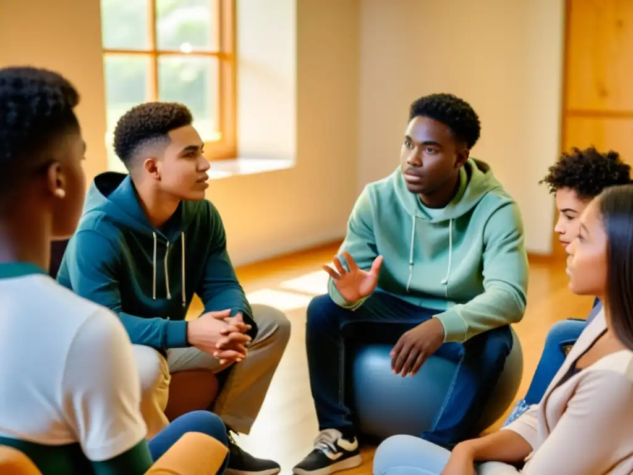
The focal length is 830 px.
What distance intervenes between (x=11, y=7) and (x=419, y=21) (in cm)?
284

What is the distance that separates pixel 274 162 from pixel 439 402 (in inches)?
123

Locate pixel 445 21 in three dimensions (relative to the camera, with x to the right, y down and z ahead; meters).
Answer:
(0.84, -1.41, 5.41)

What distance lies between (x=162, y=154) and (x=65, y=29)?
181 cm

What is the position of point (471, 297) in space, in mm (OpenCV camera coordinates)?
(457, 176, 2449)

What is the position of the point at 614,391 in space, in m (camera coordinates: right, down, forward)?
(0.43, 0.22, 1.19)

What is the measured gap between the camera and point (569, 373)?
136 cm

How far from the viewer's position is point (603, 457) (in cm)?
121

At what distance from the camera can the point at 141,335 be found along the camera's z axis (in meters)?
2.08

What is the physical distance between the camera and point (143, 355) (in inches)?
80.2

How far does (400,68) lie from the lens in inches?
222

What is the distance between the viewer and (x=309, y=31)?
17.1ft

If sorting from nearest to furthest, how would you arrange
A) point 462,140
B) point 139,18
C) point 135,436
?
point 135,436 → point 462,140 → point 139,18

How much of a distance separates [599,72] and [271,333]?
352 cm

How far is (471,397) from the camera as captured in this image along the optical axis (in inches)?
88.0

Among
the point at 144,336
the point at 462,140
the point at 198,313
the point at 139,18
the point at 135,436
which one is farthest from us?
the point at 139,18

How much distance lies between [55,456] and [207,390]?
133 centimetres

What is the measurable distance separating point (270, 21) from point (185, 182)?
3.14 m

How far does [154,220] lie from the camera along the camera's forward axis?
7.35ft

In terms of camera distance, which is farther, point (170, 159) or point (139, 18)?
point (139, 18)

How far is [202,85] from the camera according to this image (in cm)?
508

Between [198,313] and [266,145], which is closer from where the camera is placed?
[198,313]

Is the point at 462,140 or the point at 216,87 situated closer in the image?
the point at 462,140
